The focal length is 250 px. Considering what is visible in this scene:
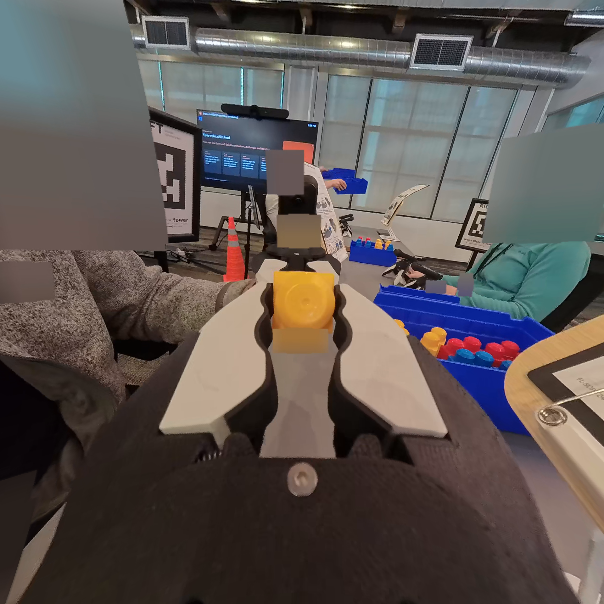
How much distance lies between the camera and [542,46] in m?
3.393

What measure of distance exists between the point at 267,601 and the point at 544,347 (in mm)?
242

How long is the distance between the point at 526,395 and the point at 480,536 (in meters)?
0.180

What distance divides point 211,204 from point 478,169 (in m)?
4.821

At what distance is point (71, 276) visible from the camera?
307 mm

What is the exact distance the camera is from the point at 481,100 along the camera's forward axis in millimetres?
3972

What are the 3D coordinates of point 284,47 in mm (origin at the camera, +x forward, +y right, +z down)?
(3470, -239, -3491)

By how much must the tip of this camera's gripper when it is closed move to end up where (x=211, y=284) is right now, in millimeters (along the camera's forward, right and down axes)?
(293, -156, -22)

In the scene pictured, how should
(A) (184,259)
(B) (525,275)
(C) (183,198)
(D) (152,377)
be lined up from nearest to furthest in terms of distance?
(D) (152,377)
(C) (183,198)
(B) (525,275)
(A) (184,259)

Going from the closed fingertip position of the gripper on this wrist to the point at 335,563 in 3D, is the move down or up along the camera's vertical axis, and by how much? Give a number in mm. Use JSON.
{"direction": "down", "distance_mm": 49}

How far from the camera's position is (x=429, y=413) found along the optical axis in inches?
2.63

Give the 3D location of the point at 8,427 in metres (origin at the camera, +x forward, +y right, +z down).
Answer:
(0.246, -0.286, 0.122)

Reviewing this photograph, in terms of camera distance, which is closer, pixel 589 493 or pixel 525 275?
pixel 589 493

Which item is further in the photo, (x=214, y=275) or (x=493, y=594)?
(x=214, y=275)

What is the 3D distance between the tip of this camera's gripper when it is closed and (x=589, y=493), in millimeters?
165

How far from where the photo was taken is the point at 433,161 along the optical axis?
4.402 meters

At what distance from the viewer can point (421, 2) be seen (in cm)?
234.1

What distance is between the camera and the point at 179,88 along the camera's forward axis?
14.315 ft

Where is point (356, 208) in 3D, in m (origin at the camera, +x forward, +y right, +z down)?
(4.851, 1.045, -1.786)

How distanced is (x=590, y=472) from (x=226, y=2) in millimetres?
5056

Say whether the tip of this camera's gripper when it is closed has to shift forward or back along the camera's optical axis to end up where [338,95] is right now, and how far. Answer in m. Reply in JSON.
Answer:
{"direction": "forward", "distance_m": 4.067}

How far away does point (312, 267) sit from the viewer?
0.267 m

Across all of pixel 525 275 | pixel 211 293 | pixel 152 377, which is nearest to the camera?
pixel 152 377

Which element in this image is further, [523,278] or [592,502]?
[523,278]

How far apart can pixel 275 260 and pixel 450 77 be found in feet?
16.151

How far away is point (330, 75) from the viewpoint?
411.7cm
